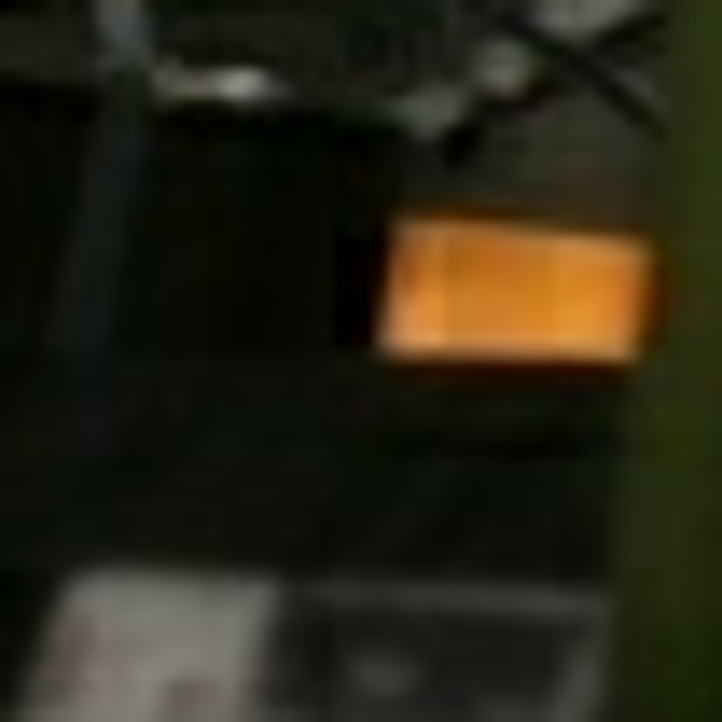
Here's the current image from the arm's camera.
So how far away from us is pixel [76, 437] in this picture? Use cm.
109.9 centimetres

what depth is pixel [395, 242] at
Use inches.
90.2 inches

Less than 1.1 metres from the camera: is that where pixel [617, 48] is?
No

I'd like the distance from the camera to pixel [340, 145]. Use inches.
82.3 inches

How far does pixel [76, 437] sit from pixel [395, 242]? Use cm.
121.8 centimetres

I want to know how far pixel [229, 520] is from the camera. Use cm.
107.7 centimetres

